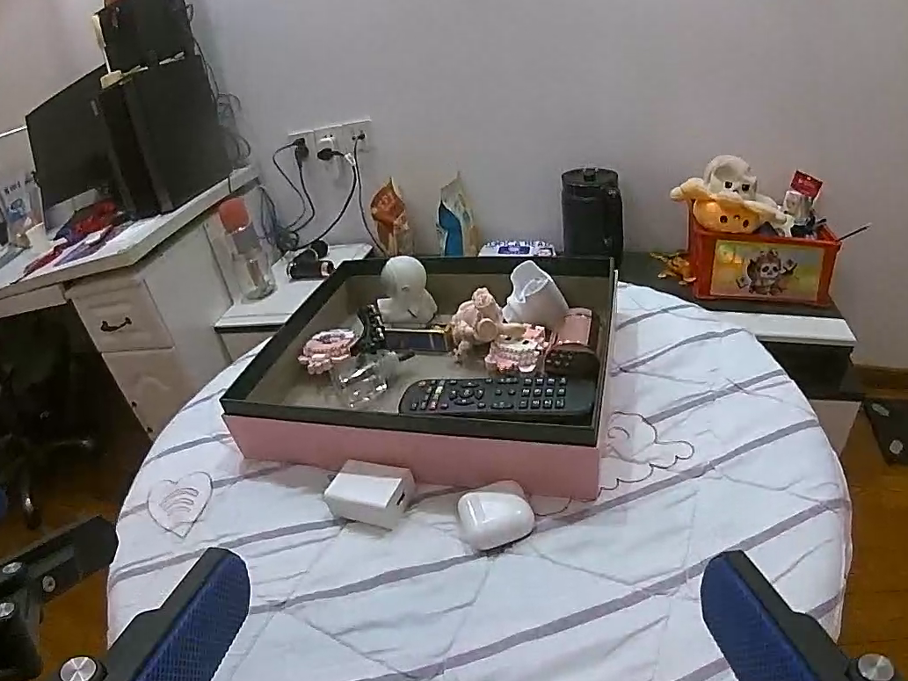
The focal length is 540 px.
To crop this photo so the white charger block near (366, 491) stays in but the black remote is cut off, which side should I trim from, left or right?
right
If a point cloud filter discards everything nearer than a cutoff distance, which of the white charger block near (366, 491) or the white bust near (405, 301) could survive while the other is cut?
the white bust
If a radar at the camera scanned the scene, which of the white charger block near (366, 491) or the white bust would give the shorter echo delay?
the white charger block
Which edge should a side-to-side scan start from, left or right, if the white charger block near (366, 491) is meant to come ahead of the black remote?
left
